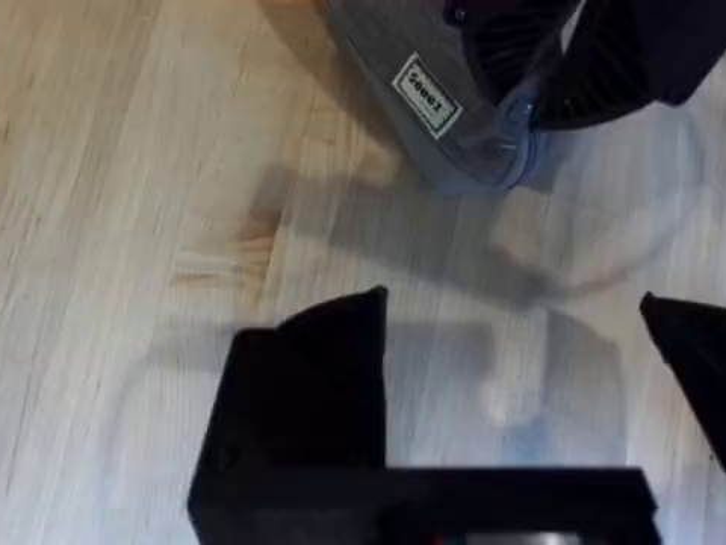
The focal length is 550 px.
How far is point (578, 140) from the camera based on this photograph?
310 mm

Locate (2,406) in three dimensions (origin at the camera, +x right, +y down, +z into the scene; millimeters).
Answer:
(-171, 64, 271)

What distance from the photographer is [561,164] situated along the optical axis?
0.307 meters

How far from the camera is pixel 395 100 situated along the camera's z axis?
0.920ft

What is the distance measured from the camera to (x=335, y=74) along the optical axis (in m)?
0.310

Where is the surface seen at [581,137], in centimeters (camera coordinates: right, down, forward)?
(12.5, -7.7, 31.0)

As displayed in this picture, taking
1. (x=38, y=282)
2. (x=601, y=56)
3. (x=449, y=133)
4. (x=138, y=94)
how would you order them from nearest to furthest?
(x=601, y=56) → (x=449, y=133) → (x=38, y=282) → (x=138, y=94)

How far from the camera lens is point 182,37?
31.0 centimetres

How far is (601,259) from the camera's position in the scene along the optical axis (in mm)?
297

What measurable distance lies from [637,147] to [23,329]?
340 mm

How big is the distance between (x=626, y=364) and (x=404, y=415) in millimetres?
122

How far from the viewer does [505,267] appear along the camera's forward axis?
0.294 metres

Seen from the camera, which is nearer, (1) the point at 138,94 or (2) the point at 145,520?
(2) the point at 145,520

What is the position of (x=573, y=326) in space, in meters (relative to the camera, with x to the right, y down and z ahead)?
(0.113, 0.029, 0.290)

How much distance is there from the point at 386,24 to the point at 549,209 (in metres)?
0.130

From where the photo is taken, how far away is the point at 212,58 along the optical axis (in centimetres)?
30.8

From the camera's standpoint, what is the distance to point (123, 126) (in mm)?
299

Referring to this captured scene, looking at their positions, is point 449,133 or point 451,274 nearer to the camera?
point 449,133

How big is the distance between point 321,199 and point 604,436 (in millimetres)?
193

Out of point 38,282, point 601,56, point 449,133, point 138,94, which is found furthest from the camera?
point 138,94

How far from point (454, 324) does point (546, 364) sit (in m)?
0.053

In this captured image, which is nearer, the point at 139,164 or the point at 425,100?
the point at 425,100

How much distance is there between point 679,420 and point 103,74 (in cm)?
35.7
